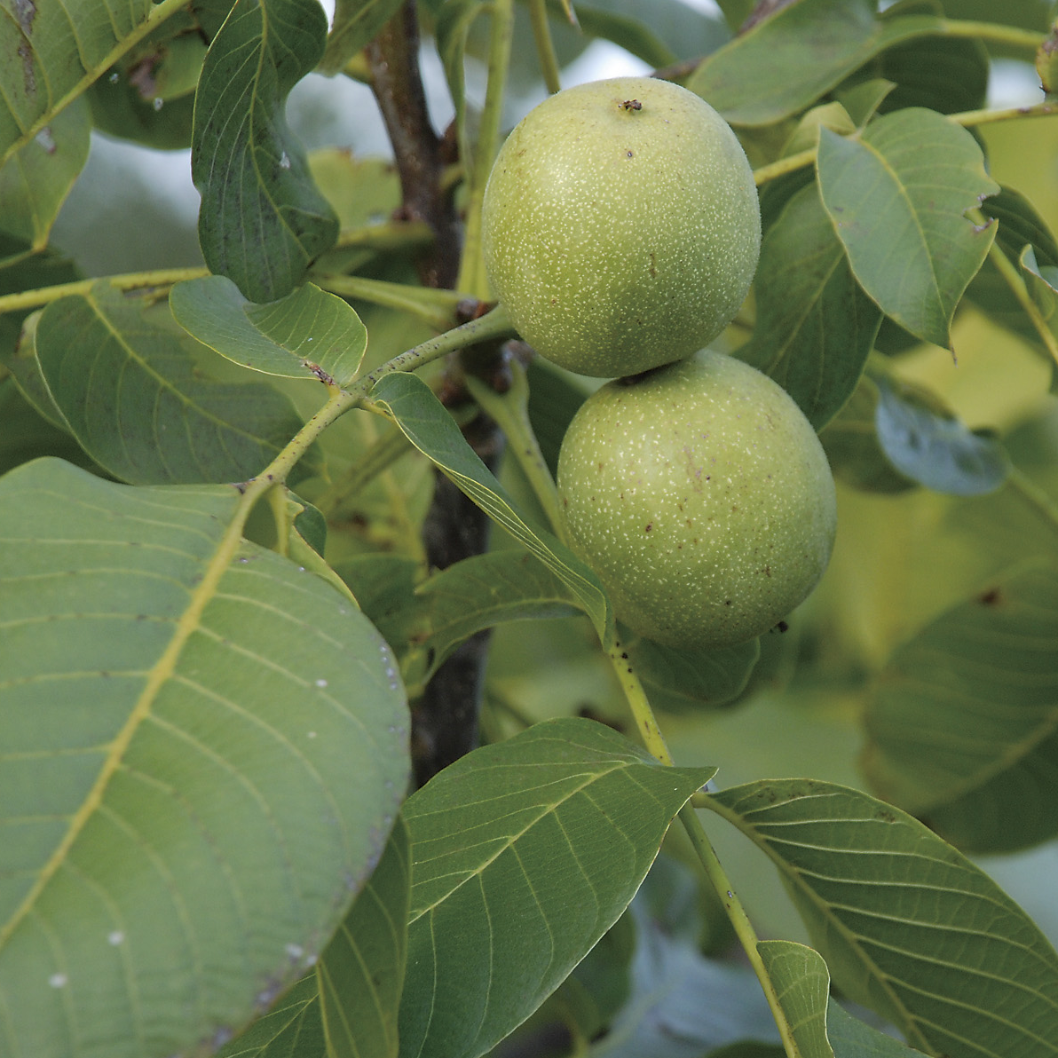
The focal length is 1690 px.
Q1. Grasp planning: width of the green walnut fruit at 622,226?
A1. I'd say 4.5 centimeters.

